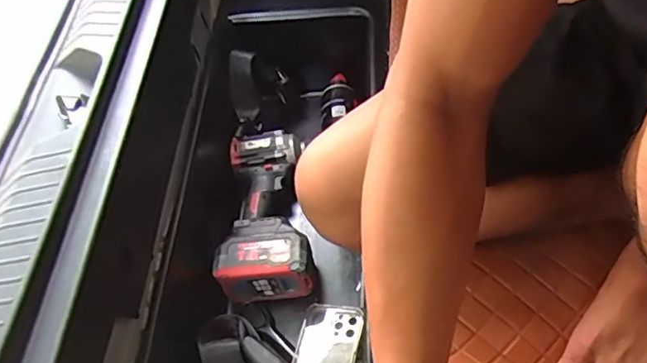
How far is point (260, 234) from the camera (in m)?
0.79
